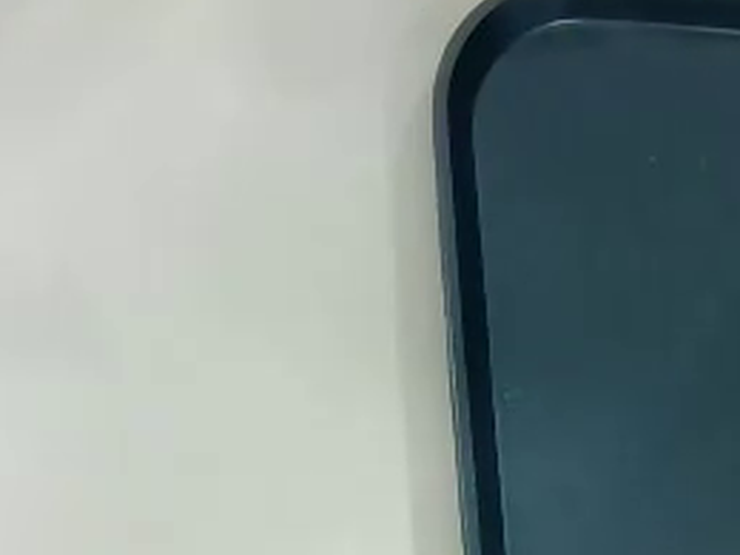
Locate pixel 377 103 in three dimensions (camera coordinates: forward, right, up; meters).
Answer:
(0.334, 0.001, 0.057)

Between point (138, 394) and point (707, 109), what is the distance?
0.21 meters

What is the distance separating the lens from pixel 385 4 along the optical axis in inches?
13.62

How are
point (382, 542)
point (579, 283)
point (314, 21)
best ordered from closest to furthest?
point (382, 542)
point (579, 283)
point (314, 21)

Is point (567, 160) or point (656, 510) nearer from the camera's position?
point (656, 510)

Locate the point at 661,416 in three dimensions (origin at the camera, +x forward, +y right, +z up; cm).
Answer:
(30.6, 9.0, -4.2)

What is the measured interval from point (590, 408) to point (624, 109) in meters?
0.10

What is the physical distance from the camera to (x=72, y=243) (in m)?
0.31

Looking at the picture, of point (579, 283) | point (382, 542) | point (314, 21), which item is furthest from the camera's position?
point (314, 21)

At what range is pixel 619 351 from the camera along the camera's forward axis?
311mm

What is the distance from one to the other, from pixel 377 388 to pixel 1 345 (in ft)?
0.38

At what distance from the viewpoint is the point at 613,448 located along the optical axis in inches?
11.88

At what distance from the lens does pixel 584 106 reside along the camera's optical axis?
337 mm

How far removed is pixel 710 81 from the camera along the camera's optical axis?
0.34 m

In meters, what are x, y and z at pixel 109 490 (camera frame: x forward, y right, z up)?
(0.291, -0.077, -0.060)

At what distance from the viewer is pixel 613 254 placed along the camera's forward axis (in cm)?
32.1

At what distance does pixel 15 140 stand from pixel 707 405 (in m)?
0.24

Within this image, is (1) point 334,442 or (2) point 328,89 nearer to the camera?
(1) point 334,442

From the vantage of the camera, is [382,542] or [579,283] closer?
[382,542]

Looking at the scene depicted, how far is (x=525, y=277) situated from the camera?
317mm

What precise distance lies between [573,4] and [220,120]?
0.411ft

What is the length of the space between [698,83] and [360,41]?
117 mm

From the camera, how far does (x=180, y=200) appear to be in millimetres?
319
